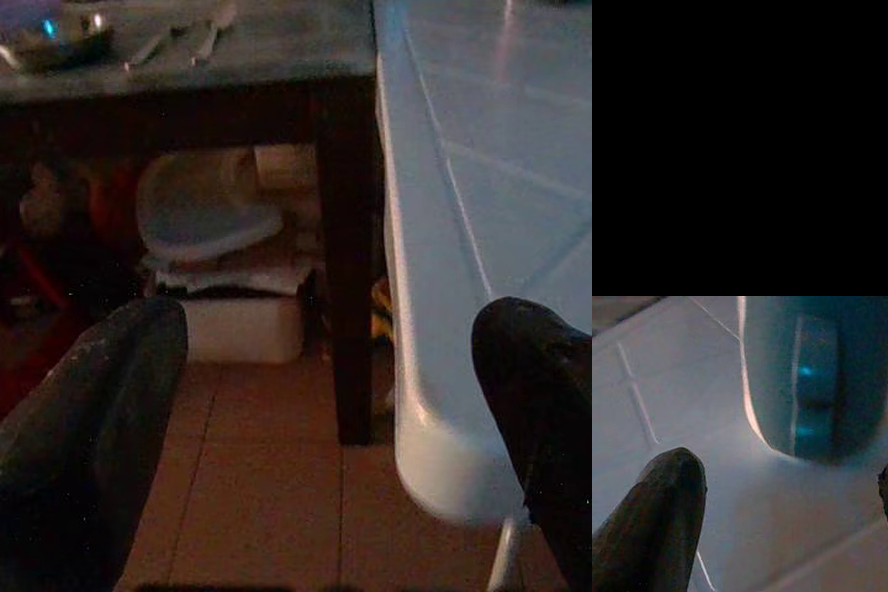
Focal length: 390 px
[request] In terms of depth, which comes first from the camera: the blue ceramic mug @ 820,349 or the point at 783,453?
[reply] The blue ceramic mug @ 820,349.
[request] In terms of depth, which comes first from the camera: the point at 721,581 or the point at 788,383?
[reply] The point at 721,581.
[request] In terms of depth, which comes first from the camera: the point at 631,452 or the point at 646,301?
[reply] The point at 631,452.
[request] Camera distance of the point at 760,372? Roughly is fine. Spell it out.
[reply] Seven inches.
